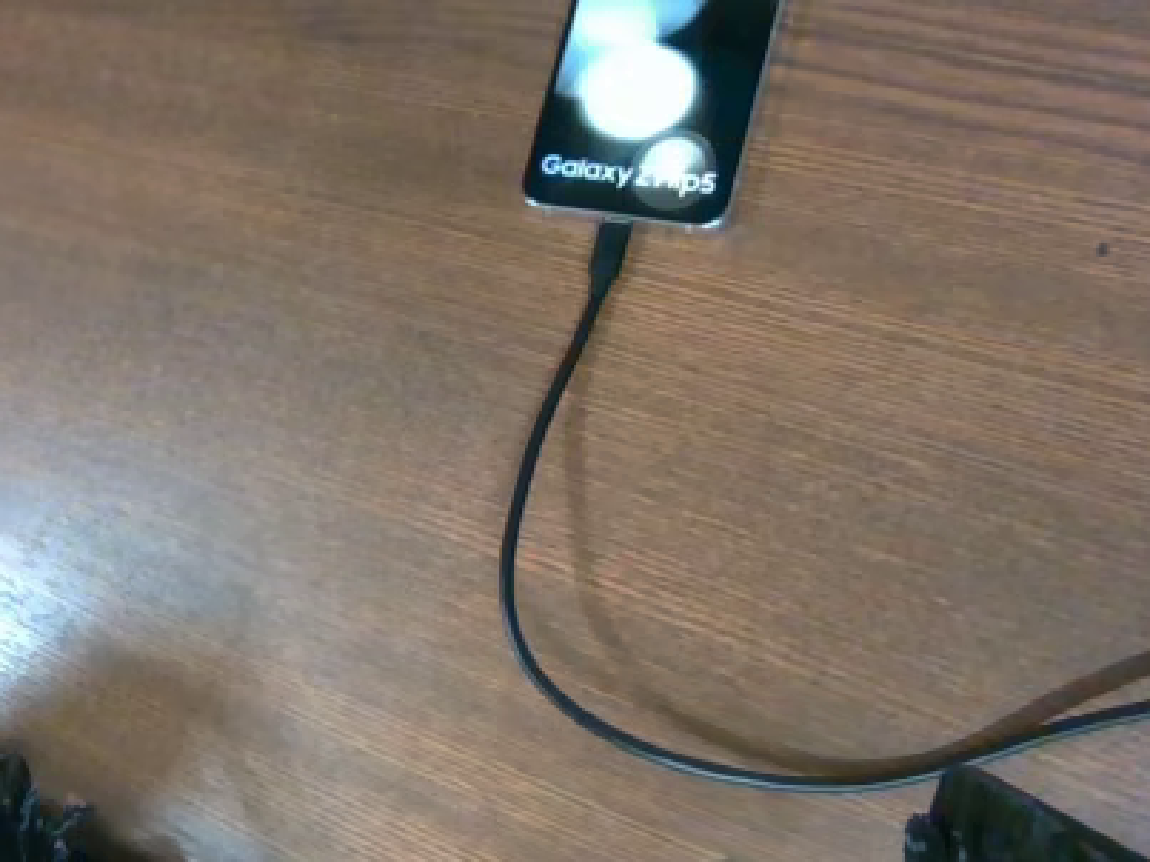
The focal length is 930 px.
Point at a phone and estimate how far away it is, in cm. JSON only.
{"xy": [677, 12], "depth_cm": 31.0}
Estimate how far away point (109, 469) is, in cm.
36.1
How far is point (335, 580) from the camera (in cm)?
32.4
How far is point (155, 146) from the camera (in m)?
0.38
